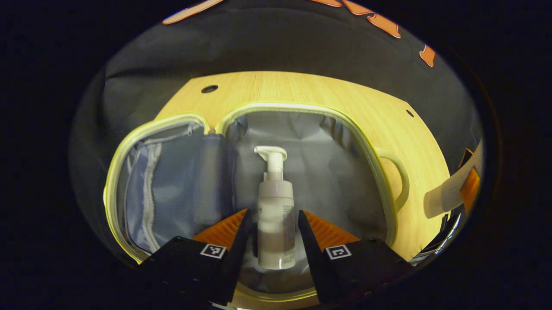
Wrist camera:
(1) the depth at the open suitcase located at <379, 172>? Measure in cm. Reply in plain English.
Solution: The open suitcase located at <379, 172> is at a depth of 14.9 cm.
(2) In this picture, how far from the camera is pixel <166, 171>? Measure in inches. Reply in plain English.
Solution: Relative to the camera, pixel <166, 171> sits at a depth of 7.5 in.
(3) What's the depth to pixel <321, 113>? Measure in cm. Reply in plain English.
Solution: Relative to the camera, pixel <321, 113> sits at a depth of 21.1 cm.
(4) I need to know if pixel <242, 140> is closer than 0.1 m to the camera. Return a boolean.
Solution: False
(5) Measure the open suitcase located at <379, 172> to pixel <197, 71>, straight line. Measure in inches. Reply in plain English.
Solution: Taking depth into account, the open suitcase located at <379, 172> and pixel <197, 71> are 23.8 in apart.
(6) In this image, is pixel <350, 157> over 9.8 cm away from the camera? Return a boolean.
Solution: True
